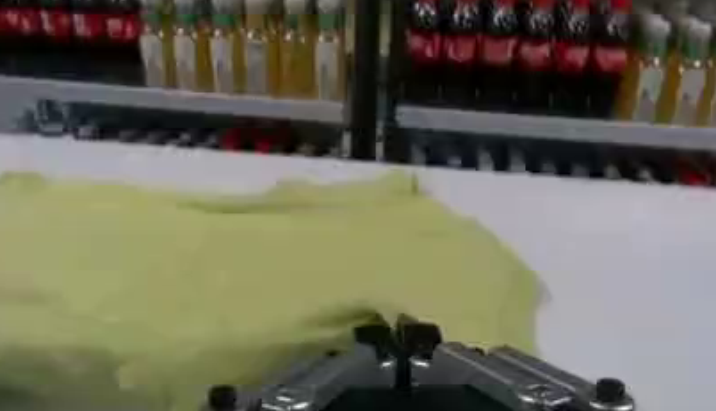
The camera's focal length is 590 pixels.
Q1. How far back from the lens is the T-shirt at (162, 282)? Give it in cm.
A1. About 45.5 cm from the camera.

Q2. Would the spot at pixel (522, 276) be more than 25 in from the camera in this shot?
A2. no

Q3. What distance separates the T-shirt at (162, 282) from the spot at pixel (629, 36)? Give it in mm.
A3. I'd say 1018 mm.

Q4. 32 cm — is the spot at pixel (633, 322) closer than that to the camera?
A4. no

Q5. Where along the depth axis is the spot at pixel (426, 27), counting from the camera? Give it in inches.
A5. Estimated at 44.7 in.

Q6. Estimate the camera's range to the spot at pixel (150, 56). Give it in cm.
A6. Depth: 123.5 cm.

